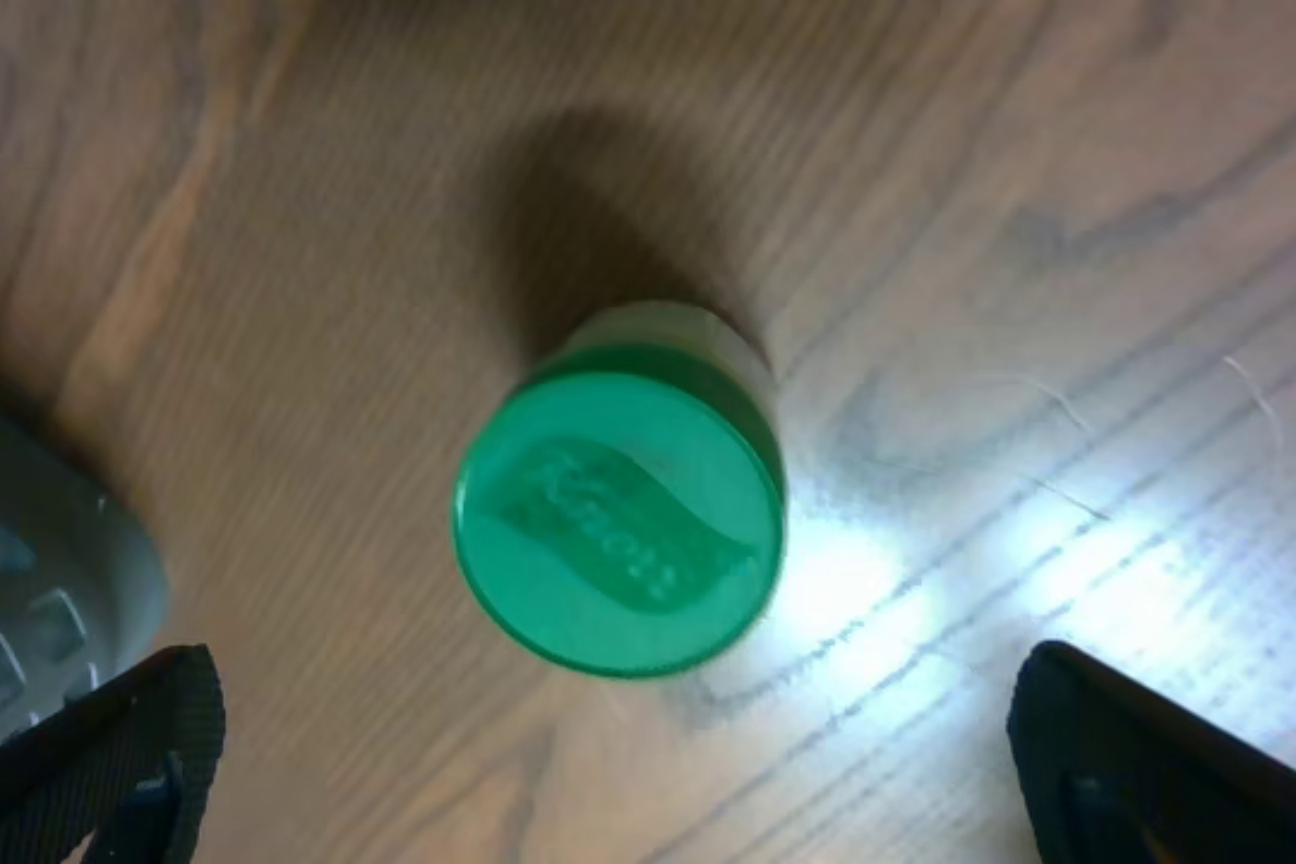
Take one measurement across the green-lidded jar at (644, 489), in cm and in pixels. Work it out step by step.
True size ~ 6.2 cm
Opposite edges: (457, 489), (783, 489)
Size in the image = 783 - 457 = 326 px
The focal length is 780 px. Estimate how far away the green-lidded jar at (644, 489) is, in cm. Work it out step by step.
Depth = focal length * true size / size in the image = 780 * 6.2 / 326 = 14.8 cm
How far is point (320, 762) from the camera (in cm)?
29.2
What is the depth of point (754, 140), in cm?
20.1
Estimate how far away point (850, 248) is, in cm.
20.5
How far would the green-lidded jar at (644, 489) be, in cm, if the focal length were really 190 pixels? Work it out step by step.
Depth = focal length * true size / size in the image = 190 * 6.2 / 326 = 3.6 cm
